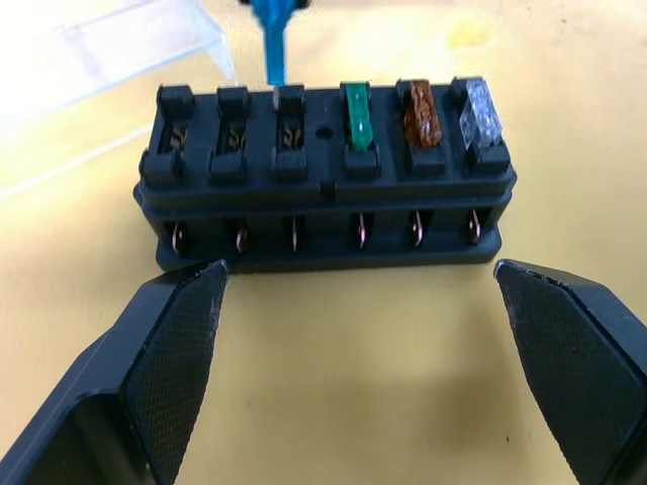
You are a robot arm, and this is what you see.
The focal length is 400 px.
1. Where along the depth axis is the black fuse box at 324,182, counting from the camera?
roughly 0.097 m
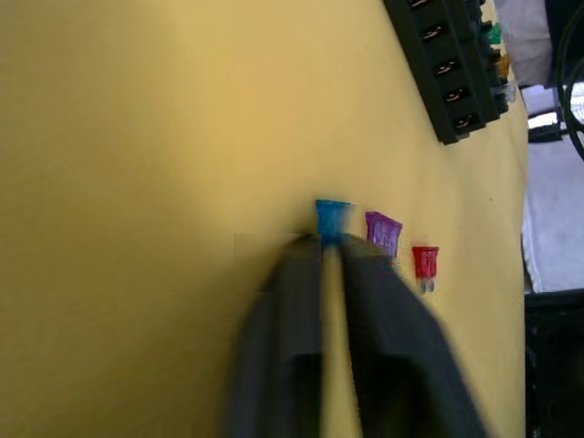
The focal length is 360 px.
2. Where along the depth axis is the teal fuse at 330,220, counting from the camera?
roughly 0.096 m
